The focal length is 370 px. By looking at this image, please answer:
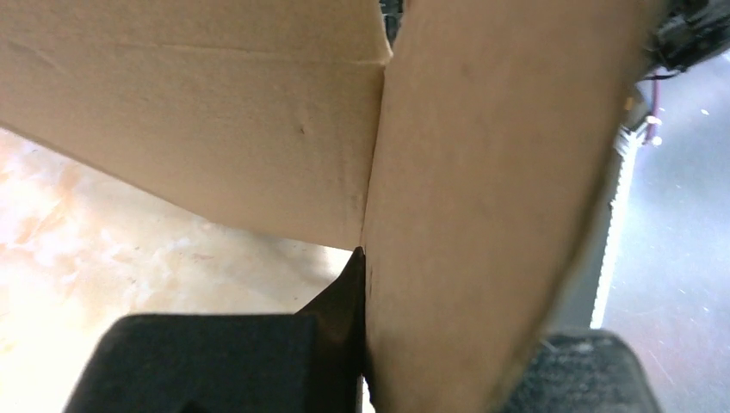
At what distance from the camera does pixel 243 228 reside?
224 millimetres

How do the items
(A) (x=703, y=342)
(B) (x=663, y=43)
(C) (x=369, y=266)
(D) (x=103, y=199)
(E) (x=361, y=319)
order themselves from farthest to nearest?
(A) (x=703, y=342) → (B) (x=663, y=43) → (D) (x=103, y=199) → (C) (x=369, y=266) → (E) (x=361, y=319)

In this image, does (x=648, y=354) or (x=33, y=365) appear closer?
(x=33, y=365)

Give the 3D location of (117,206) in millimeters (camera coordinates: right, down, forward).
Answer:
(-144, 0, 209)

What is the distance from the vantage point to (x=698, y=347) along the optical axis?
0.37m

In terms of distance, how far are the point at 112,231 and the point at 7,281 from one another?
0.160ft

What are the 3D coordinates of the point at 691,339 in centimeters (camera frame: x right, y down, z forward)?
(31.8, 13.2, 36.5)

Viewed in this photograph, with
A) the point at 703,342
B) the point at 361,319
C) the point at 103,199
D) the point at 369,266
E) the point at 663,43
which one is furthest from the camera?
the point at 703,342

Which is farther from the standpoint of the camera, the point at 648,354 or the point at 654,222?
the point at 654,222

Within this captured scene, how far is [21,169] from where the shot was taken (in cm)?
19.7

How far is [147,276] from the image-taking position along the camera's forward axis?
20.6cm

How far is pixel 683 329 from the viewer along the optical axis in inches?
14.32

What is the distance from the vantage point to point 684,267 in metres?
0.39

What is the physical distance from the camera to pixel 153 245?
211 mm

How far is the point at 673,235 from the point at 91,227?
0.52 m

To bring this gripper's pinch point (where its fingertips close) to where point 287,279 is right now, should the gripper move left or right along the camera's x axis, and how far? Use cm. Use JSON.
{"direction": "left", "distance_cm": 5.3}

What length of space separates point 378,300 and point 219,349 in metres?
0.06

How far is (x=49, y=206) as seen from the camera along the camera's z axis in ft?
0.65

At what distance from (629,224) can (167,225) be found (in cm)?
41.2

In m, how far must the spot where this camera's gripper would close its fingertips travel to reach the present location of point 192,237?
0.13

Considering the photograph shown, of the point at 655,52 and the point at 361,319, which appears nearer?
the point at 361,319

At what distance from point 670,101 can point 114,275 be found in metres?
0.62

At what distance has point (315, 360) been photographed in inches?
1.31

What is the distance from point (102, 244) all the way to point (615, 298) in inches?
15.76

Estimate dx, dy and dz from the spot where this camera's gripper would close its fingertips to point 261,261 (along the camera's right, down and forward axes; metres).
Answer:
(-0.068, 0.015, 0.082)

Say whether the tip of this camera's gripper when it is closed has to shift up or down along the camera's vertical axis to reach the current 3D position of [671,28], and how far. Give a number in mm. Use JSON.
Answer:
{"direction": "up", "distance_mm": 167}

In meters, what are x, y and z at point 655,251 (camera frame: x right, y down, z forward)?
(0.292, 0.046, 0.377)
